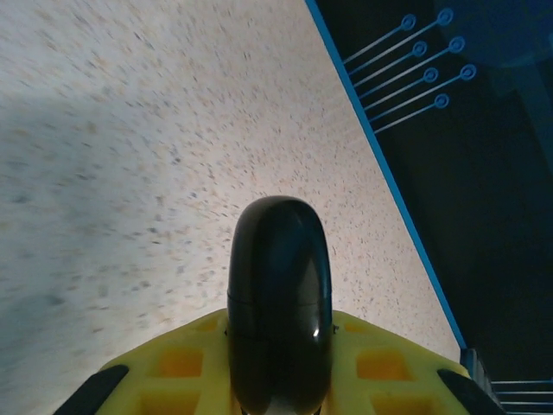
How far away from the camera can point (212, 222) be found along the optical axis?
183mm

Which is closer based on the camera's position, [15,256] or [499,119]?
[15,256]

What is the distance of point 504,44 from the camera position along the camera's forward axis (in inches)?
15.39

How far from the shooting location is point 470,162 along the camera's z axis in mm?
444

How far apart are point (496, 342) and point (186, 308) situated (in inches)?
20.67

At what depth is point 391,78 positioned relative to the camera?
1.513 feet

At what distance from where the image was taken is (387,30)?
1.465 ft

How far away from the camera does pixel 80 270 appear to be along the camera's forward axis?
0.408 feet

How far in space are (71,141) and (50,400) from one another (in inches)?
3.72

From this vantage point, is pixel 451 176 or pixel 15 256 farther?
pixel 451 176

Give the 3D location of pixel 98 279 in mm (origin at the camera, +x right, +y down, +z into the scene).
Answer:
(-68, 28, 128)

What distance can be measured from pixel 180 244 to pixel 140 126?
62 mm

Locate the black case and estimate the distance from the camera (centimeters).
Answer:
(278, 295), 6.0 centimeters

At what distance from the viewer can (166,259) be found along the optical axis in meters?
0.154

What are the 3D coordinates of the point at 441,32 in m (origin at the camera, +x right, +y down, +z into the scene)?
(0.208, -0.219, 0.417)

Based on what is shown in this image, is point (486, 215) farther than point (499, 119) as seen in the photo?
Yes

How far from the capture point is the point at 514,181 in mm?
425
